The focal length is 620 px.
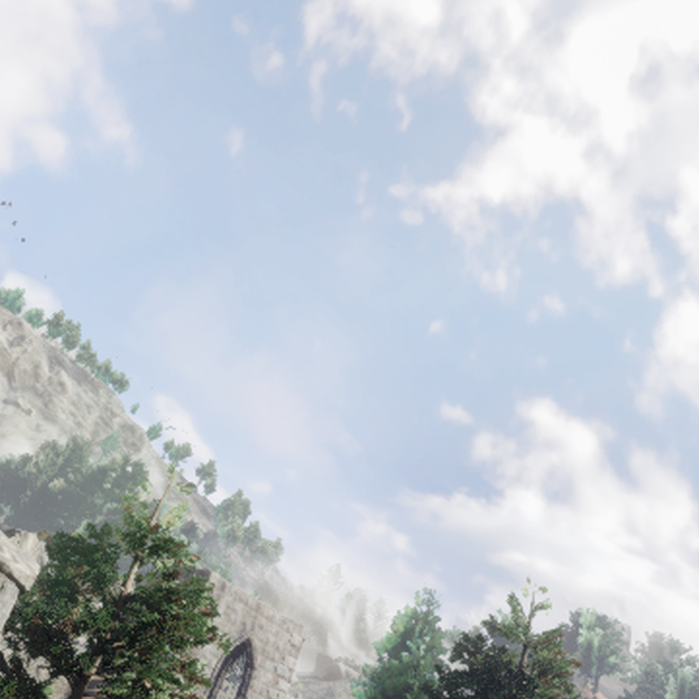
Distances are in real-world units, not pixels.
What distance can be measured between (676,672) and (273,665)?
69.4 metres

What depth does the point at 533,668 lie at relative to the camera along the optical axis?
20200mm

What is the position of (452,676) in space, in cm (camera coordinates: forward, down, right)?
(2005, 994, 299)

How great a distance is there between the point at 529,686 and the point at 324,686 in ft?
232

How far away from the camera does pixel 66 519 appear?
5507 cm

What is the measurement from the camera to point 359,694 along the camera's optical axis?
3617 centimetres

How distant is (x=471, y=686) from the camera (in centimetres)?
1945

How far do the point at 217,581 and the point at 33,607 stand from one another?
15115 millimetres

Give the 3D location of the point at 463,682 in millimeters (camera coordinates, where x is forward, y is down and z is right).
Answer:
(19667, 9896, 3270)

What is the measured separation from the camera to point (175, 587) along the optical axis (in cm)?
1140

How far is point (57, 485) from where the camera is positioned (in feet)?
182

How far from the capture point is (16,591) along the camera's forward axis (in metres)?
8.11

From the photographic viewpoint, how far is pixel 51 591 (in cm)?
1071

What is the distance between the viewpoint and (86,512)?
5554cm

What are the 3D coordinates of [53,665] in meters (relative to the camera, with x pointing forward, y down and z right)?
(10.93, 5.54, -5.29)
